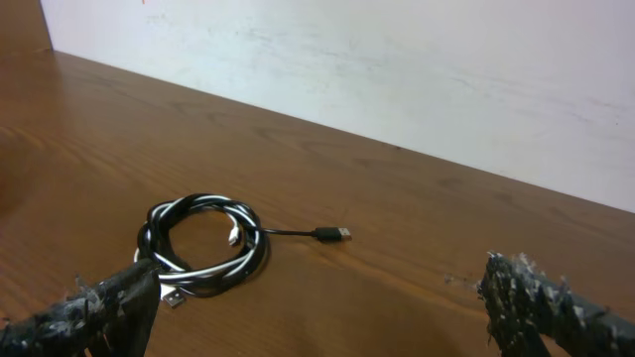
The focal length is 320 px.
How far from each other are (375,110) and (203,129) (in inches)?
12.37

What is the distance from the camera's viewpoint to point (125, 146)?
18.98 inches

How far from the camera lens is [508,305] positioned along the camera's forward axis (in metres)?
0.079

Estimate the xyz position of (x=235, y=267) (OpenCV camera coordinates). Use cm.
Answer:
(-7.3, 8.3, 29.6)

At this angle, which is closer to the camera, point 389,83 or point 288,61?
point 389,83

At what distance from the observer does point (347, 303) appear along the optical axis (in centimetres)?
29.4

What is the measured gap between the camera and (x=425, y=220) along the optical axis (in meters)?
0.421

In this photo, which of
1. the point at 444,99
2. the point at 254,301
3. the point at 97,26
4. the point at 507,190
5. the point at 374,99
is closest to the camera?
the point at 254,301

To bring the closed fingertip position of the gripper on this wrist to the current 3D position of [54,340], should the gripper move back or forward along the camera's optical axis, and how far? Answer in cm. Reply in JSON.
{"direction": "back", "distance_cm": 3.5}

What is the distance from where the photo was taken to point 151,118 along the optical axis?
579 millimetres

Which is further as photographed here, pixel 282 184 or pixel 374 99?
pixel 374 99

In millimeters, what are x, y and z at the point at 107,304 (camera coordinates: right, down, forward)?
(-47, 29, 72)

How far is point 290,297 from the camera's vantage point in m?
0.292

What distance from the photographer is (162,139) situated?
0.515 meters

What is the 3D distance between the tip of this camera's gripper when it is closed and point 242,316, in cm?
20.4

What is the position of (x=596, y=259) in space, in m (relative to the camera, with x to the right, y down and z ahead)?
(0.349, 0.102, 0.395)

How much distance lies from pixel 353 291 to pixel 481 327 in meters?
0.119

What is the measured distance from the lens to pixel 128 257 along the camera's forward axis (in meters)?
0.307

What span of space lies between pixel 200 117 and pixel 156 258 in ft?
1.224

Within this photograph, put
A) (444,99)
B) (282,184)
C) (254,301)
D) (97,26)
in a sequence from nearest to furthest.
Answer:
1. (254,301)
2. (282,184)
3. (444,99)
4. (97,26)

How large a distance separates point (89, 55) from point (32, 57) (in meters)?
0.128

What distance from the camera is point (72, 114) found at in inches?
21.68

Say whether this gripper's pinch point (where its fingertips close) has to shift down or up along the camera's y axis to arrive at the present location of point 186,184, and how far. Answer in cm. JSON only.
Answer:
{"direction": "up", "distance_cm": 2.5}

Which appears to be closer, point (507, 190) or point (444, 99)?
point (507, 190)

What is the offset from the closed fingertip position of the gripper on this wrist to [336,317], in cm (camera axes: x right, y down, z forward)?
(2.0, 8.8, 18.6)

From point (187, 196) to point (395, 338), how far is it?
10.23 inches

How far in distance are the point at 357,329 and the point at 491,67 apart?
0.453m
